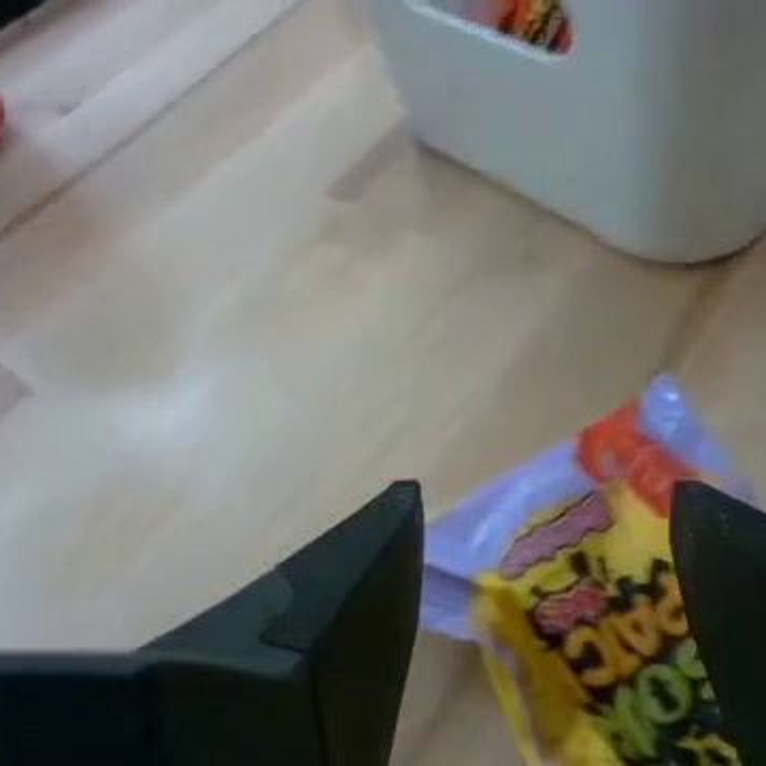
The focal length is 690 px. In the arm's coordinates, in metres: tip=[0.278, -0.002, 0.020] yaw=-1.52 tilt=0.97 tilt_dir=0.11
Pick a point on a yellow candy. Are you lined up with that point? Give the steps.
Yellow candy: pixel (598, 607)
Spot straight below the gripper: (552, 546)
Gap right in the image: about 0.007 m
Gap up in the image: about -0.010 m
Image right, in the arm's axes = (cos(yaw), sin(yaw)) = (cos(-1.52), sin(-1.52)) = (0.051, -0.999)
Image up, in the arm's axes = (-sin(yaw), cos(yaw)) = (0.999, 0.051)
Move = gap right * image right + gap up * image up = 0.007 * (0.051, -0.999) + (-0.010) * (0.999, 0.051) = (-0.010, -0.008) m
Target = tip + move = (0.278, -0.002) + (-0.010, -0.008) = (0.268, -0.010) m
Distance to move = sqrt((-0.010)^2 + (-0.008)^2) = 0.013 m
Lined up (within 0.02 m)? 0.013 < 0.02, so yes
